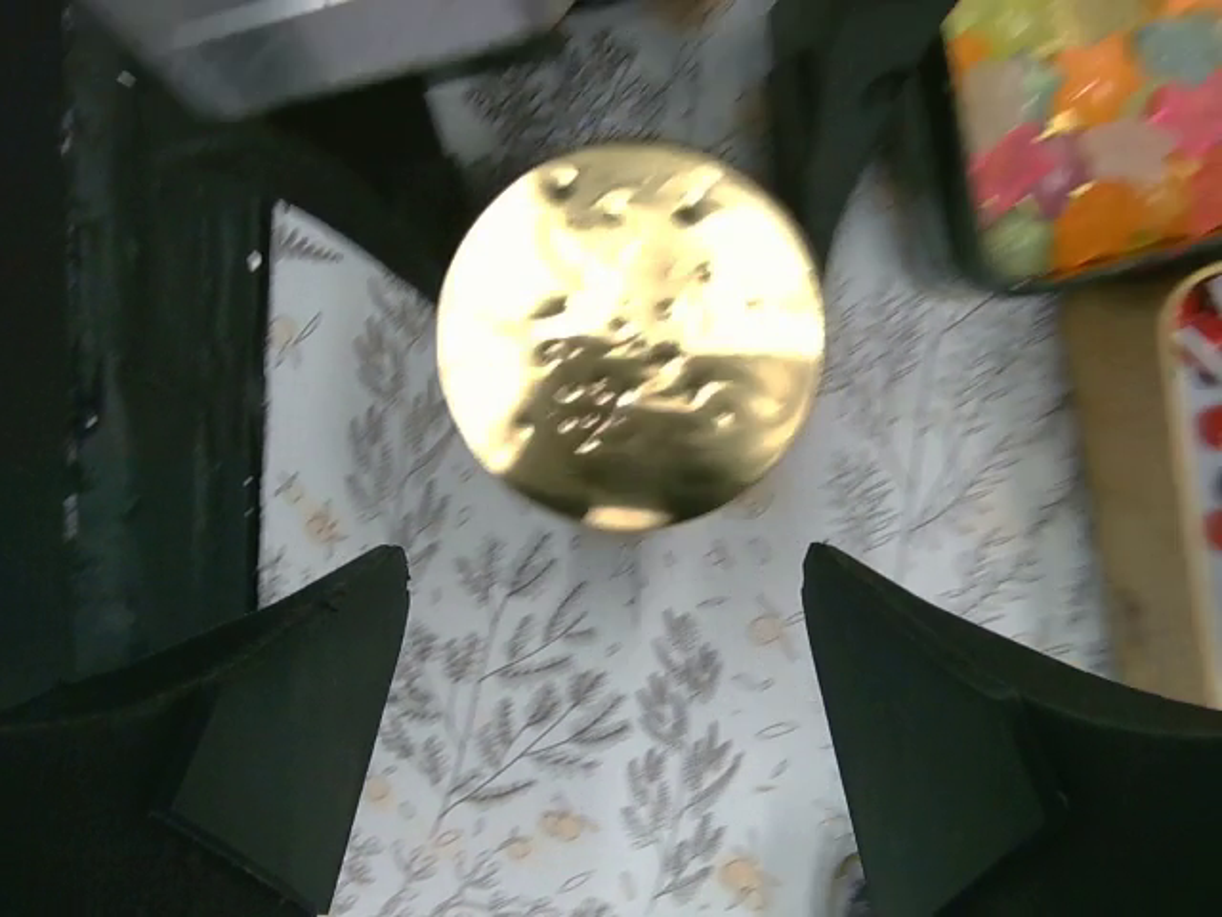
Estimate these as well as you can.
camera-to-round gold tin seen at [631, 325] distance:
15.5 centimeters
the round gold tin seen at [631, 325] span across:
8.0 centimeters
